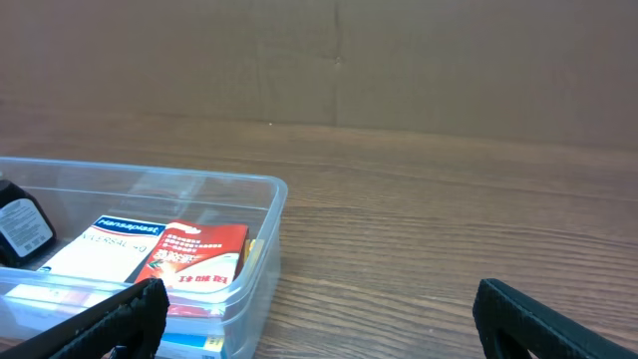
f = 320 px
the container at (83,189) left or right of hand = left
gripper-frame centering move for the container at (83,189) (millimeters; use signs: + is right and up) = -240, -76
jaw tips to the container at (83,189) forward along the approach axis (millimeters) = 219
